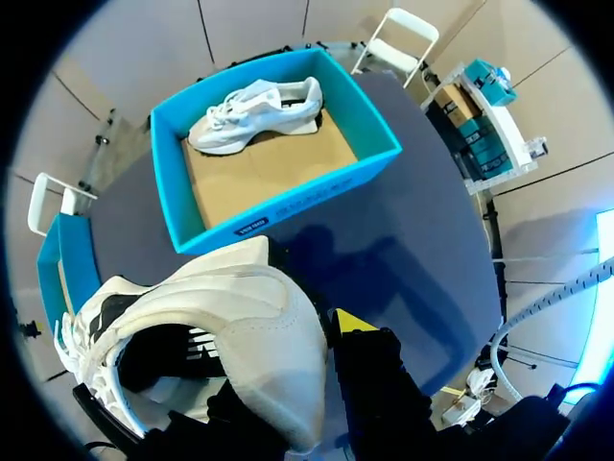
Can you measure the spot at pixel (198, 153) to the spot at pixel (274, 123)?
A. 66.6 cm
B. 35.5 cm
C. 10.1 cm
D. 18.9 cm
D.
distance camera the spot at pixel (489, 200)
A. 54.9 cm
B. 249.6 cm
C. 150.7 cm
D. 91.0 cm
C.
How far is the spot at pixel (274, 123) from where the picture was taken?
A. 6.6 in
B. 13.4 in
B.
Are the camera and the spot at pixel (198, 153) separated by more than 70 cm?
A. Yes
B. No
B.
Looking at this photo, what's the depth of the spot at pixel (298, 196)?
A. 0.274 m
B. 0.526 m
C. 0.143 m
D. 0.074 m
A.
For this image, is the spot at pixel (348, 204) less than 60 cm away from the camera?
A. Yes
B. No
A.
